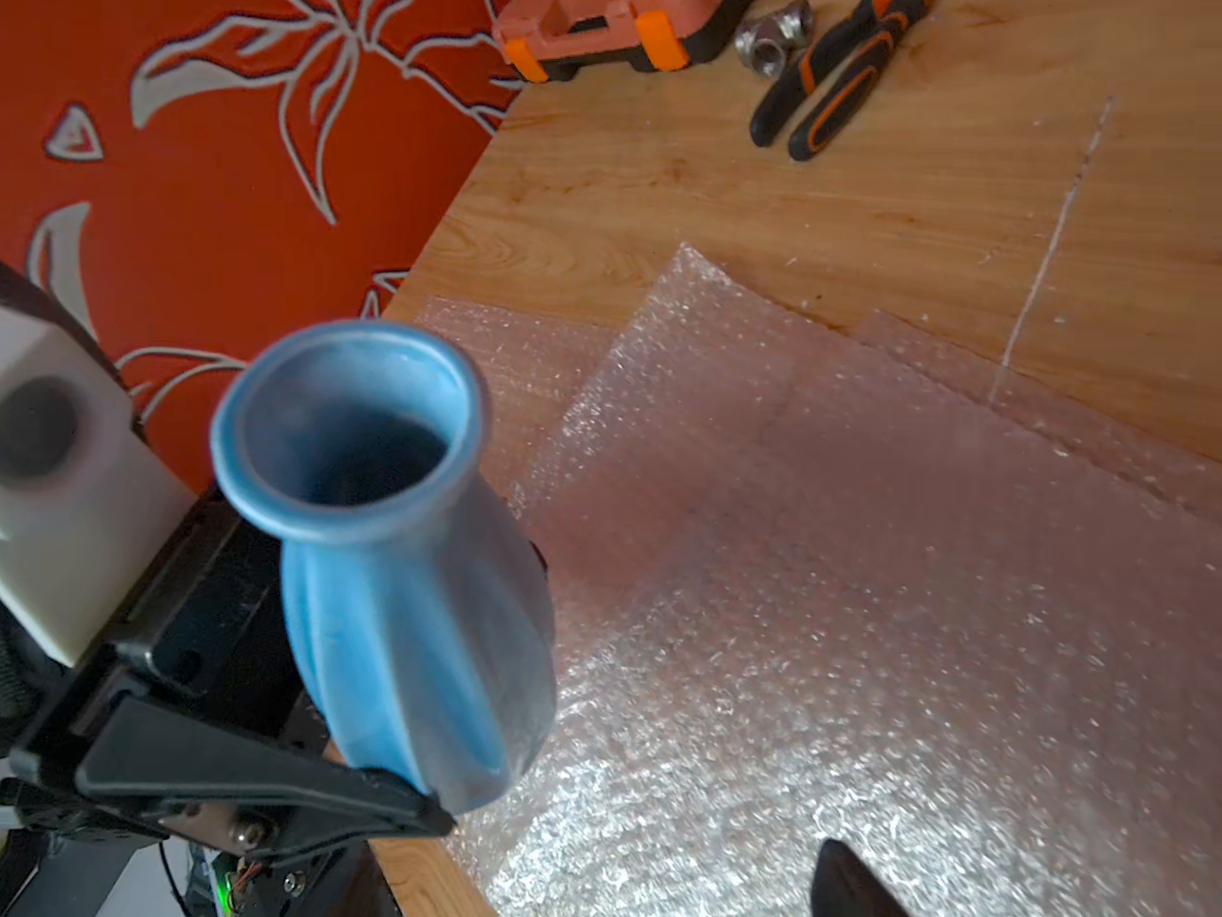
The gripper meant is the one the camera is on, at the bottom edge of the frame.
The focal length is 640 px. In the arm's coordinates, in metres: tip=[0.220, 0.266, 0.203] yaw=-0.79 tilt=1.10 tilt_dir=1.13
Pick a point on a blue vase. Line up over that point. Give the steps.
Blue vase: at (355, 419)
Going straight down, the gripper lands at: (892, 905)
Offset right in the image ~ -0.024 m
Offset up in the image ~ 0.064 m
Image right, in the arm's axes = (cos(yaw), sin(yaw)) = (cos(-0.79), sin(-0.79)) = (0.704, -0.710)
Image up, in the arm's axes = (-sin(yaw), cos(yaw)) = (0.710, 0.704)
Move = offset right * image right + offset up * image up = -0.024 * (0.704, -0.710) + 0.064 * (0.710, 0.704) = (0.029, 0.062) m
Target = tip + move = (0.220, 0.266) + (0.029, 0.062) = (0.249, 0.328) m
Length of the move = sqrt(0.029**2 + 0.062**2) = 0.068 m
Lined up already (within 0.02 m)? 0.068 >= 0.02, so no
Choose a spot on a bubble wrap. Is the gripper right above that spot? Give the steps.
Bubble wrap: at (1173, 779)
Going straight down, the gripper lands at: (892, 905)
Offset right in the image ~ 0.092 m
Offset up in the image ~ 0.033 m
Image right, in the arm's axes = (cos(yaw), sin(yaw)) = (cos(-0.79), sin(-0.79)) = (0.704, -0.710)
Image up, in the arm's axes = (-sin(yaw), cos(yaw)) = (0.710, 0.704)
Move = offset right * image right + offset up * image up = 0.092 * (0.704, -0.710) + 0.033 * (0.710, 0.704) = (0.088, -0.042) m
Target = tip + move = (0.220, 0.266) + (0.088, -0.042) = (0.308, 0.224) m
Length of the move = sqrt(0.088**2 + (-0.042)**2) = 0.098 m
Lined up (within 0.02 m)? 0.098 >= 0.02, so no
